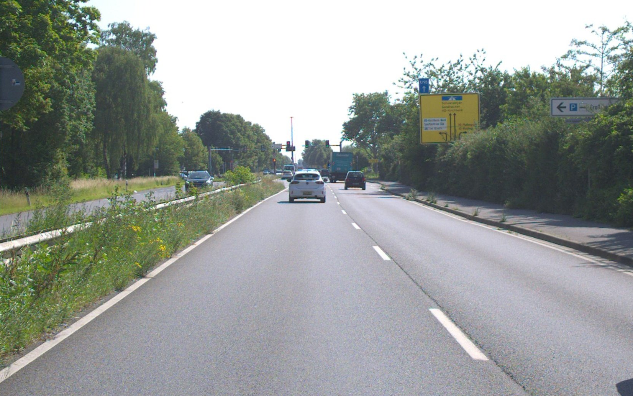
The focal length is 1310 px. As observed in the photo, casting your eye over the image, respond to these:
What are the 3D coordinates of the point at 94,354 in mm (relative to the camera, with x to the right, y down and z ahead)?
(-1889, 1319, 11152)

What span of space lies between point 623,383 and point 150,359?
3815mm

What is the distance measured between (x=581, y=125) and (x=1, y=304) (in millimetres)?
34550

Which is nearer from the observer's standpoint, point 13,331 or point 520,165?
point 13,331

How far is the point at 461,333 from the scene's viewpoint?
1274 cm

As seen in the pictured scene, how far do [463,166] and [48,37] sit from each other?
2644 cm

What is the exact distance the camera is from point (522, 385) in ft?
32.1

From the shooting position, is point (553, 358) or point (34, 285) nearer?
point (553, 358)

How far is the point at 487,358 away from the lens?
11096 millimetres

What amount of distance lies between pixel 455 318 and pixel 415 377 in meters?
4.07

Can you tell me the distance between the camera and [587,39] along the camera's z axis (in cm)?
4233

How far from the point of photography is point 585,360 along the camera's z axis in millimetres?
11232

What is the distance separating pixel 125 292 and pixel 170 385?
721 centimetres

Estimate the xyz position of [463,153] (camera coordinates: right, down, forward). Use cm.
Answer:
(817, -245, 7280)

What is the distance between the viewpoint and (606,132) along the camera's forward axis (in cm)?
3609

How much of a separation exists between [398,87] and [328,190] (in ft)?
69.9

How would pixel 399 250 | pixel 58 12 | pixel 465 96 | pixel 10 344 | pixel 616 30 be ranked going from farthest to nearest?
pixel 465 96 > pixel 58 12 > pixel 616 30 > pixel 399 250 > pixel 10 344

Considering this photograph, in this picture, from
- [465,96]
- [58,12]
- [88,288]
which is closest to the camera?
[88,288]

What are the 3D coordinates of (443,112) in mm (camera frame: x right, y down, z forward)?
(7620, -5092, 79083)

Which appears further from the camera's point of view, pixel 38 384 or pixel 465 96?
pixel 465 96

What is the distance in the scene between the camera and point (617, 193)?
34.3 metres

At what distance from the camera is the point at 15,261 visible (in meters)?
13.2

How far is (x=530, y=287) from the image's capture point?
18.0 meters
